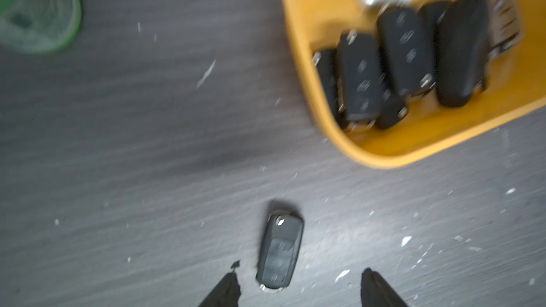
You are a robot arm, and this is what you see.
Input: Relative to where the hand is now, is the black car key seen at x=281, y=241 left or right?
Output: Left.
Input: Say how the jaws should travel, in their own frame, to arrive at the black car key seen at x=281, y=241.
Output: Left 1.3 centimetres; down 4.2 centimetres; forward 6.7 centimetres.
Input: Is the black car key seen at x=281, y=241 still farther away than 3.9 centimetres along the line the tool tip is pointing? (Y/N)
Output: Y.
